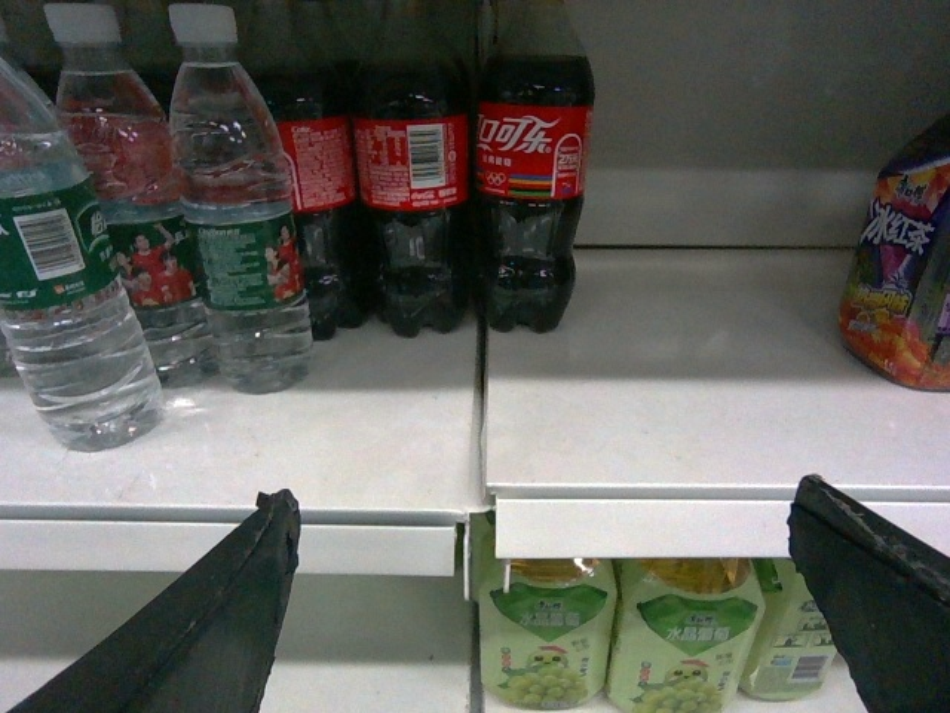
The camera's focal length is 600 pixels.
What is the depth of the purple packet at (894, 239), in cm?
37.7
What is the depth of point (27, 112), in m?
0.269
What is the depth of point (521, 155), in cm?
37.9
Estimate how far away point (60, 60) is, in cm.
30.7
